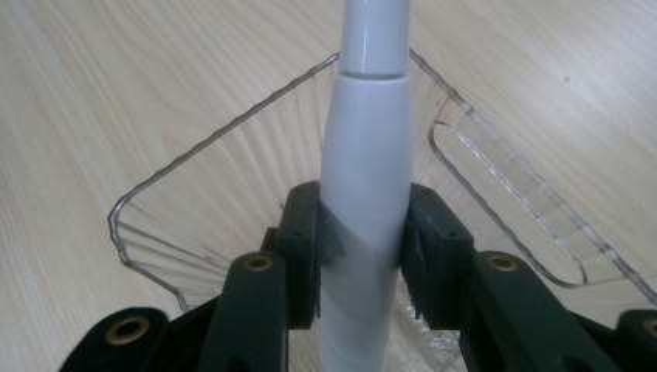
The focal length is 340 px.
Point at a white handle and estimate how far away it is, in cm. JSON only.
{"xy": [364, 155], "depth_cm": 8.1}
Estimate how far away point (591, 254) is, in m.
0.18
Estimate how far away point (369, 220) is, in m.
0.09
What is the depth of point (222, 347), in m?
0.05
